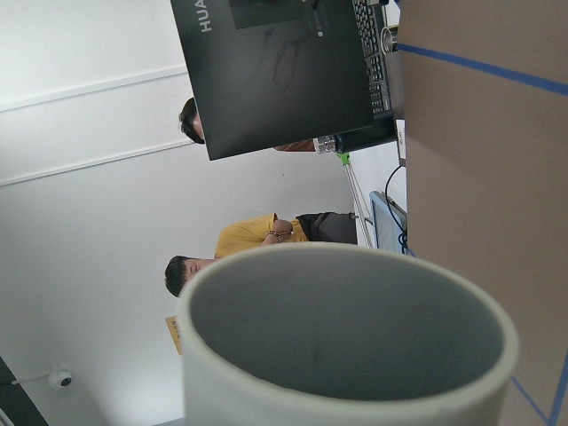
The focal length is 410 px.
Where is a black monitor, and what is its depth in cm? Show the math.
Position in the image: (277, 68)
Edges: (190, 80), (360, 43)
Size in the image = sqrt((360 - 190)^2 + (80 - 43)^2) = 174 px
Physical size ≈ 31.6 cm
Distance from the camera = focal length * physical size / size in the image = 410 * 31.6 / 174 = 74.5 cm
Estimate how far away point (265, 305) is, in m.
0.14
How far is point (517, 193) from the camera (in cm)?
46.8
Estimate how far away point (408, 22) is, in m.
0.62
